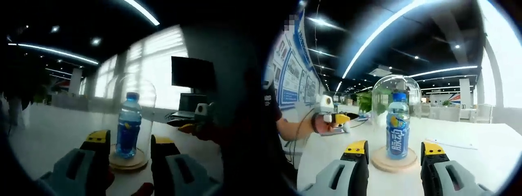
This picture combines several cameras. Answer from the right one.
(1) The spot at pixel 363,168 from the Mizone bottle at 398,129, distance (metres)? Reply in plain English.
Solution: The real-world distance between the spot at pixel 363,168 and the Mizone bottle at 398,129 is approximately 0.171 m.
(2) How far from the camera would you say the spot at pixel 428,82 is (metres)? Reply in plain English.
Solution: The spot at pixel 428,82 sits 5.047 m from the camera.
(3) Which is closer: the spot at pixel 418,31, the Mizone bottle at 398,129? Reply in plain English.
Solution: Comparing how far the spot at pixel 418,31 and the Mizone bottle at 398,129 are from the camera, the nearer is the Mizone bottle at 398,129.
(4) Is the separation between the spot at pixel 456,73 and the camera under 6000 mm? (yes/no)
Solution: yes
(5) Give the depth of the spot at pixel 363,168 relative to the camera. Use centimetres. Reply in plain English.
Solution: The spot at pixel 363,168 has a depth from the camera of 6.0 cm.
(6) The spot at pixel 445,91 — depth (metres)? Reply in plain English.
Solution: The distance between the lens and the spot at pixel 445,91 is 4.656 m.
